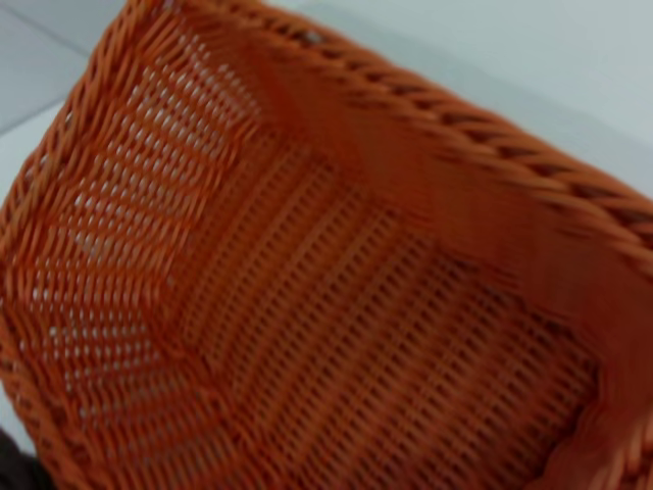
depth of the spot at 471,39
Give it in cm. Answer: 34.9cm.
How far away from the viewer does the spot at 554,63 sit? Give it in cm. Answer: 32.5cm.
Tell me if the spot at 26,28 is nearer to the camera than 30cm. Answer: No.
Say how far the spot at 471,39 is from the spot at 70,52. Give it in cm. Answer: 31.0cm.
